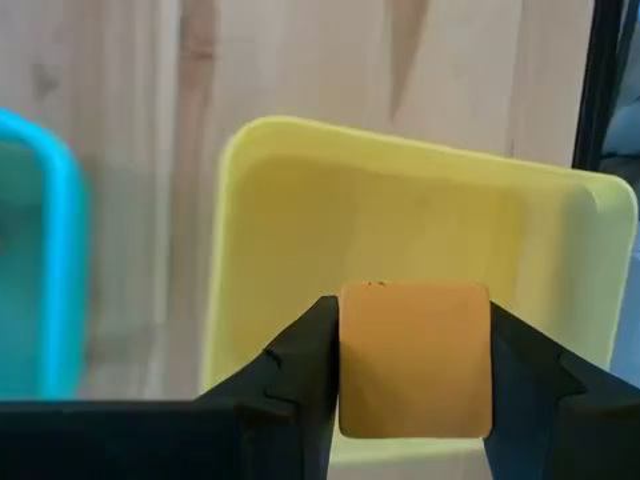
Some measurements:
Q: Determine whether the orange block at (412, 327) is narrower than 4 cm.
A: yes
Q: Report the depth value at the orange block at (412, 327). Use centimetres.
A: 8.5 cm
